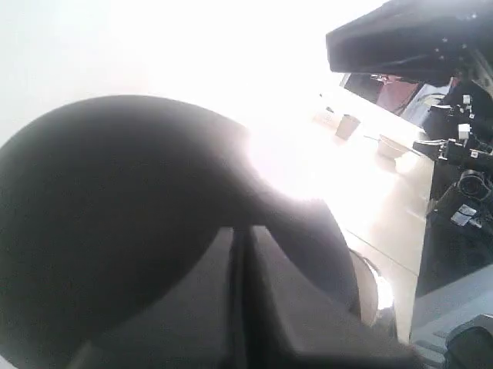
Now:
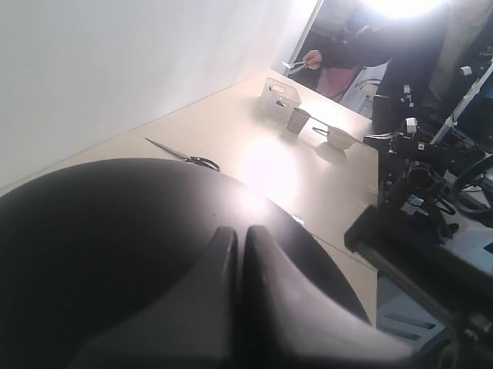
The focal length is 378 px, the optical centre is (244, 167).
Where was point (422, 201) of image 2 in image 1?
[475, 212]
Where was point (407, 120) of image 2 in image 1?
[460, 126]
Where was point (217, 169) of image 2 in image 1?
hidden
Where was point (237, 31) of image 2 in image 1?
[289, 39]
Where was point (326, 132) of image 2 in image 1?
[377, 140]
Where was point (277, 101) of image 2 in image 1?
[327, 108]
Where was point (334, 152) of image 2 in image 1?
[384, 160]
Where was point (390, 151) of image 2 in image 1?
[440, 157]
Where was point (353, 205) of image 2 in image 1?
[398, 211]
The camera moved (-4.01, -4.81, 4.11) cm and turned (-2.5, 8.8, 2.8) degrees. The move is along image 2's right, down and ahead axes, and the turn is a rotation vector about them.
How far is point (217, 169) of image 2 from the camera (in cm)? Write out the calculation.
Match in image 1: hidden, so can't triangulate
Depth by eye ≈ 84.9 cm
